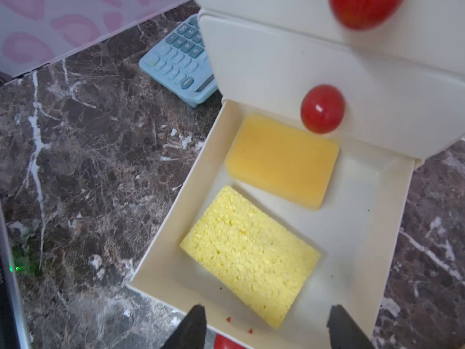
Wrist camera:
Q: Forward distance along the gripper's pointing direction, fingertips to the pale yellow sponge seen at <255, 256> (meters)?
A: For the fingertips to be even with the pale yellow sponge seen at <255, 256>, the arm must advance 0.107 meters.
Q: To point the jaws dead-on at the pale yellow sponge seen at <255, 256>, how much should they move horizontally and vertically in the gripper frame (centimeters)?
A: To line the gripper up with the pale yellow sponge seen at <255, 256> in its own frame, it should move 1.1 centimeters left and 6.5 centimeters down.
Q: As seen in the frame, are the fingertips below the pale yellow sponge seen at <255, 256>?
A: Yes.
